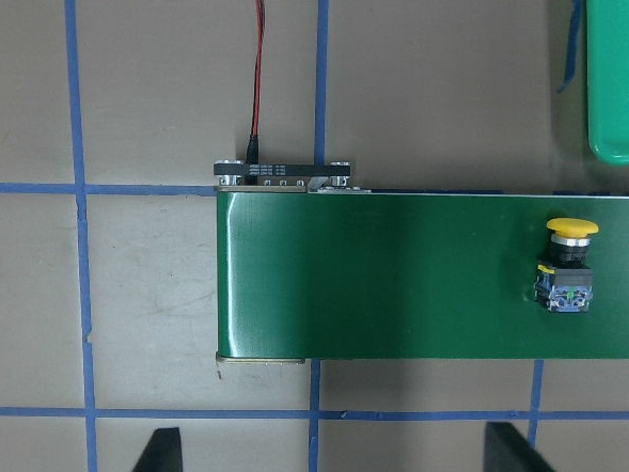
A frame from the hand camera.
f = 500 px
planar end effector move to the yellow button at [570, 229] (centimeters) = 22.5 to the right, 5.2 up
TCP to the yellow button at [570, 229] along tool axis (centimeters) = 27.2
